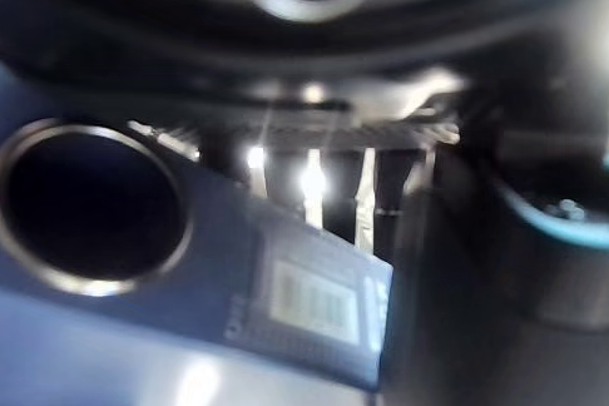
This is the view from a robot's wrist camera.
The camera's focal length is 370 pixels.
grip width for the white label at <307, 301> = 12 millimetres
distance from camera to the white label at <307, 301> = 81 millimetres
